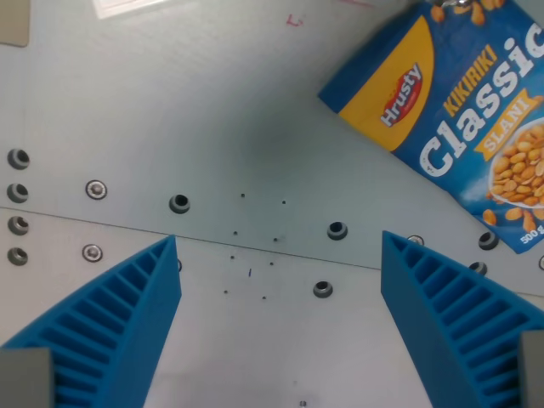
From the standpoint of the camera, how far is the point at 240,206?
44.1 centimetres

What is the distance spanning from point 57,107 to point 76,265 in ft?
0.458

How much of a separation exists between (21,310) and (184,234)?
0.172m

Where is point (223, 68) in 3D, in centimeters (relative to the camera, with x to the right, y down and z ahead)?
(-3.8, -11.3, 39.8)

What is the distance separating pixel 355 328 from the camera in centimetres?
49.1

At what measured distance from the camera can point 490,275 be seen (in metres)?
0.474

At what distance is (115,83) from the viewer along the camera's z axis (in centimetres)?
40.1

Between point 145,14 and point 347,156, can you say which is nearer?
point 145,14

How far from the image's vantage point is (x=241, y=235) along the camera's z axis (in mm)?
451

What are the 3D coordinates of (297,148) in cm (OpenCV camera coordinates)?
(2.0, -5.5, 42.3)

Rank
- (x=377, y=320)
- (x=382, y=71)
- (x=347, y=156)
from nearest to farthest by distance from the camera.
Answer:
1. (x=382, y=71)
2. (x=347, y=156)
3. (x=377, y=320)

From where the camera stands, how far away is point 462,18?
358mm

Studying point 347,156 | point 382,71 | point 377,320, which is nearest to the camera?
point 382,71

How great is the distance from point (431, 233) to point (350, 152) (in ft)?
0.345

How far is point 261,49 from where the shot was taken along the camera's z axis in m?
0.393

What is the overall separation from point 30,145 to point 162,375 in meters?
0.244

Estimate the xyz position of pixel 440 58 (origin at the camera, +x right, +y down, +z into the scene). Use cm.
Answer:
(11.9, -11.2, 36.8)

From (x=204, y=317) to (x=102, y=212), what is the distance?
0.439 feet

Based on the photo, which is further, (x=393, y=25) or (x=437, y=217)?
(x=437, y=217)

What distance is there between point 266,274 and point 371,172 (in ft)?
0.428

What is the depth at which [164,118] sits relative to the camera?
41.2cm

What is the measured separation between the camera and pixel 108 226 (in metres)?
0.446
